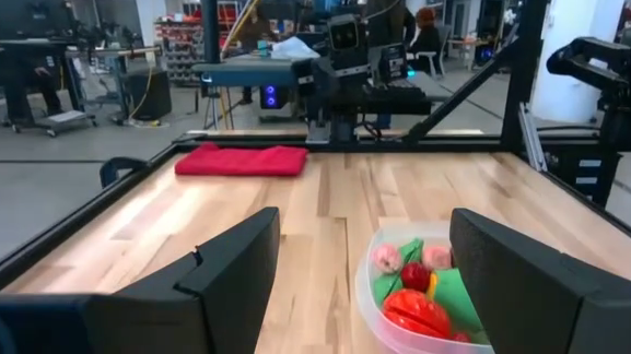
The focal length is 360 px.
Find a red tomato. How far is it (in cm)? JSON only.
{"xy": [412, 311], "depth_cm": 27.6}
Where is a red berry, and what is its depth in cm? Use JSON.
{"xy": [415, 272], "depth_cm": 33.2}
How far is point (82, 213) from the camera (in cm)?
52.7
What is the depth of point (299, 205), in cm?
57.8
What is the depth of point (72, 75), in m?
4.00
